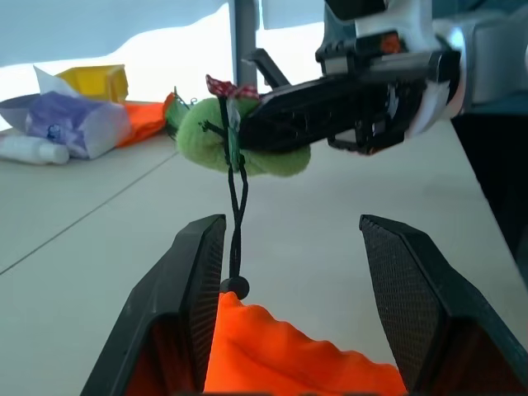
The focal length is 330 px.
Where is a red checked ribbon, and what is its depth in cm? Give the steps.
Location: (220, 88)
Edge pixels: (207, 83), (259, 97)
Apparent span = √((259 - 207)² + (97 - 83)²) = 54 px
Real span ≈ 2.6 cm
Distance = focal length · real span / apparent span = 330 · 2.6 / 54 = 15.9 cm
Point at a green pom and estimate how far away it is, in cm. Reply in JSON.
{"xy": [200, 146], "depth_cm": 16.0}
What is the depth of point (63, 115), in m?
0.48
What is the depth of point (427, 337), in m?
0.07
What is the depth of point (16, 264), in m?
0.28
